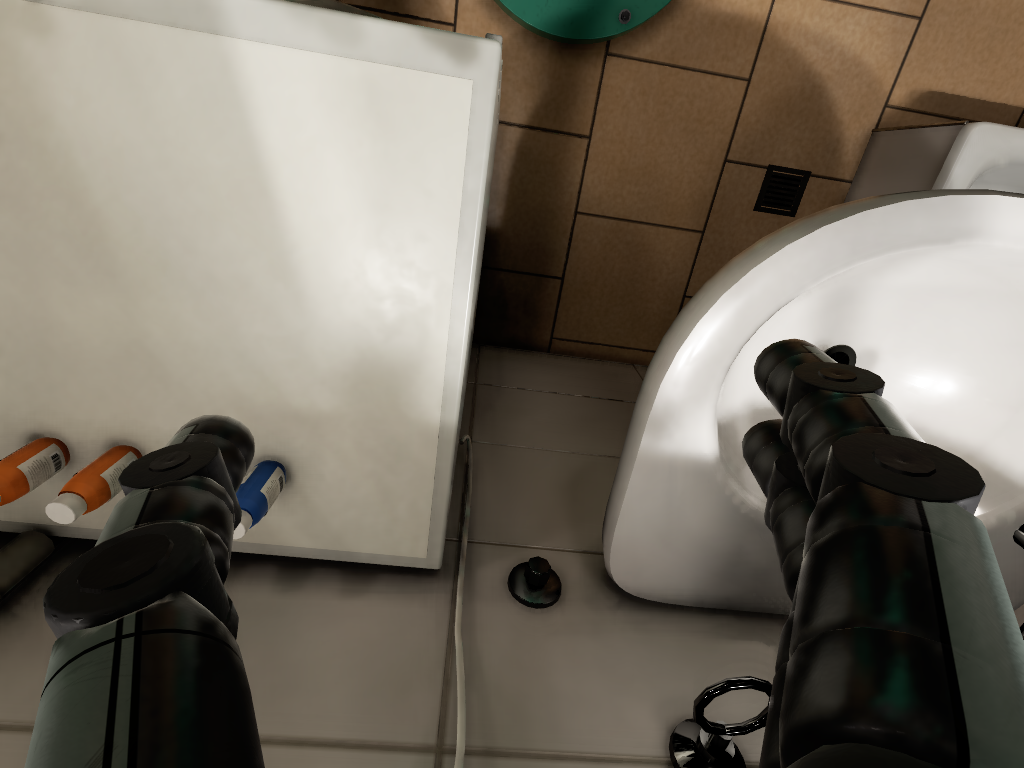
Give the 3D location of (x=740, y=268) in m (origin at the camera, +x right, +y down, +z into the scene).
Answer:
(0.204, -0.103, 0.426)

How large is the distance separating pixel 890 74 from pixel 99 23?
57.34 inches

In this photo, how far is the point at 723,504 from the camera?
0.53 metres

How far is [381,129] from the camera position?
36.5cm

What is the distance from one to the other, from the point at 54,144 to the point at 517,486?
0.64 meters

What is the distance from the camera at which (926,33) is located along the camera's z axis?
106.3cm

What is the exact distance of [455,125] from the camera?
36.6 cm

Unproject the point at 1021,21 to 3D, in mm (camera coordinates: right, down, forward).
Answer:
(1129, -803, 1059)

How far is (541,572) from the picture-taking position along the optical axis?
566mm

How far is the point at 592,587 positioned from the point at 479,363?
70.5 centimetres

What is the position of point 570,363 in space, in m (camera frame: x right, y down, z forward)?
(0.160, -0.056, 1.303)

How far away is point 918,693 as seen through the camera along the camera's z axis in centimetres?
3.9

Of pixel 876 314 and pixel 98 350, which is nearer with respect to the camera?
pixel 98 350

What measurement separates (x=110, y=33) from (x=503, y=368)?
0.93 metres

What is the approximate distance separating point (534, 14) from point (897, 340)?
36.35 inches

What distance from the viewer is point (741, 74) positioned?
1086 millimetres

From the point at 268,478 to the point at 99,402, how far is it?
0.17 m

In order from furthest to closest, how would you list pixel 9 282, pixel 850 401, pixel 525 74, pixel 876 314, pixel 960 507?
pixel 525 74 > pixel 876 314 > pixel 9 282 > pixel 850 401 > pixel 960 507

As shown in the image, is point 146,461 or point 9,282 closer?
point 146,461

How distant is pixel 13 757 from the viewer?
36.6cm

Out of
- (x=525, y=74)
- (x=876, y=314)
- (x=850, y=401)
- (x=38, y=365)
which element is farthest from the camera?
(x=525, y=74)

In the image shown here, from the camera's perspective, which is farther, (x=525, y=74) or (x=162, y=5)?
(x=525, y=74)

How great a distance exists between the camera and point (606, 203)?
3.917 feet
